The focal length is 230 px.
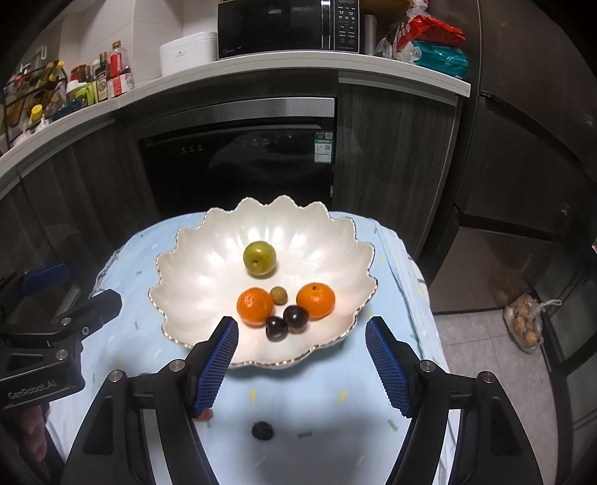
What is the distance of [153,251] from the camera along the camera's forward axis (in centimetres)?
38.1

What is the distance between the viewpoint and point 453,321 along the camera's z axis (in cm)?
78.6

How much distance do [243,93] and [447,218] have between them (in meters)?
0.648

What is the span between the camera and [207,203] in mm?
665

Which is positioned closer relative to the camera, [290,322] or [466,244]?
[290,322]

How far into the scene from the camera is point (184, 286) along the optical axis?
290 millimetres

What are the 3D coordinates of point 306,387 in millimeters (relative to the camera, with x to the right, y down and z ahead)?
(5, 140, 219)

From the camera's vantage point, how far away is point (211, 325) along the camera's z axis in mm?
265

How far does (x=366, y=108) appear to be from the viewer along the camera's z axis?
44.9 centimetres

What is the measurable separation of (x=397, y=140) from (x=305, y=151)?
9.51 inches

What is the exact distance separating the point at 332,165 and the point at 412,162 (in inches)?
8.63

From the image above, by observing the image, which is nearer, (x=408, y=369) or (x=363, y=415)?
(x=408, y=369)

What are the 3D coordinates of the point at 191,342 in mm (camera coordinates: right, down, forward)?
(-115, 88, 207)

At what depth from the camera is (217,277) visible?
1.085 feet

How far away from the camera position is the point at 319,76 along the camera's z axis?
404mm

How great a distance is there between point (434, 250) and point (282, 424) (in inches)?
26.42

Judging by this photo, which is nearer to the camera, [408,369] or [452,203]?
[408,369]

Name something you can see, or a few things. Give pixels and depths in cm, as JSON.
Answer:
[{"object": "dark grape", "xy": [262, 431], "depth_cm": 17.4}]
